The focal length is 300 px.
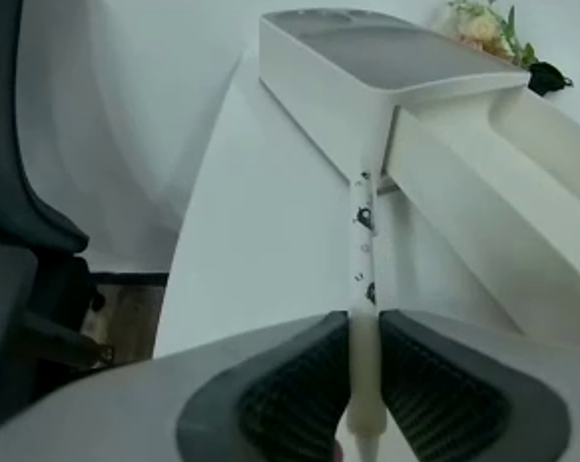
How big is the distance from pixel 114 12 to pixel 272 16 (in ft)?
1.146

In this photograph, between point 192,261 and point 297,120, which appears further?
point 297,120

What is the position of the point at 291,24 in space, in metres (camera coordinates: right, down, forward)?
(-0.006, -0.213, 0.269)

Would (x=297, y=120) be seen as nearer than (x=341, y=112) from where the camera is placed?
No

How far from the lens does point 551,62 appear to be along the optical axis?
1.493ft

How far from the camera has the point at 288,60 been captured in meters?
0.260

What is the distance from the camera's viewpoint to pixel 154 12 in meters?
0.431

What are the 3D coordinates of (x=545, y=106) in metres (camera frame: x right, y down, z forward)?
(0.233, -0.107, 0.197)

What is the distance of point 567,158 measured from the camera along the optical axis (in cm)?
19.3

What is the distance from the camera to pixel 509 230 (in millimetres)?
128

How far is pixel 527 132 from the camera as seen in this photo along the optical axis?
0.220 m

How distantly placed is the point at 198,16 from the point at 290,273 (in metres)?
0.491

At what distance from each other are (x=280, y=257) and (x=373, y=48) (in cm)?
18.9

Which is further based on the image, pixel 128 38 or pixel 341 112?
pixel 128 38

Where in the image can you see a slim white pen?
[361,255]

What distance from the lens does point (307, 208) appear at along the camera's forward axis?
21.8cm

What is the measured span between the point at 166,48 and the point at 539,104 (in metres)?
0.585

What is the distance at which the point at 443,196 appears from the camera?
164 mm
